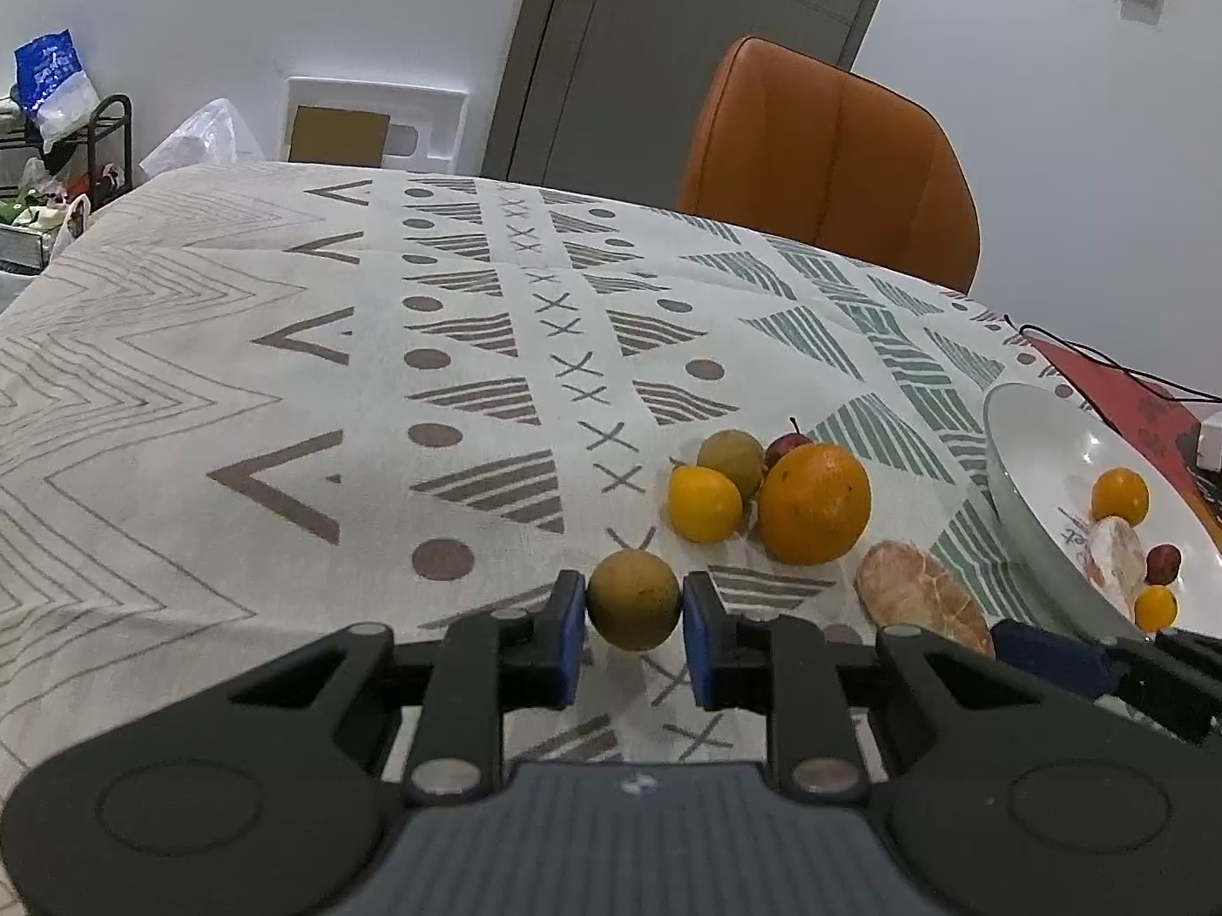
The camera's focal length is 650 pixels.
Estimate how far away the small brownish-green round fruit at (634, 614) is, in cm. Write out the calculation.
Real size ≈ 2.4 cm
Opposite edges: (634, 549), (634, 651)
Size in the image = 651 - 549 = 102 px
Distance from the camera = focal length × real size / size in the image = 650 × 2.4 / 102 = 15.3 cm
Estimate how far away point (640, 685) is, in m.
0.172
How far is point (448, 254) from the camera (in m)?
0.324
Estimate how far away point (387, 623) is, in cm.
16.1
